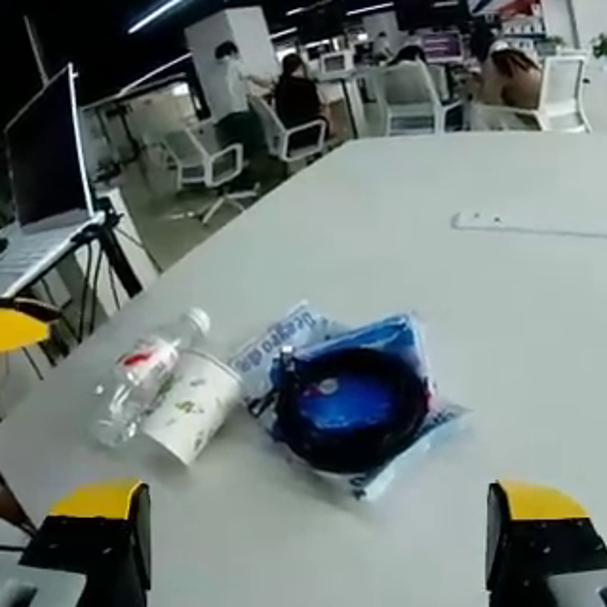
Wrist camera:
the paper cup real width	52 mm
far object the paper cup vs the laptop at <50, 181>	the laptop
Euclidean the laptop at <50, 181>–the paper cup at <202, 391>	502 mm
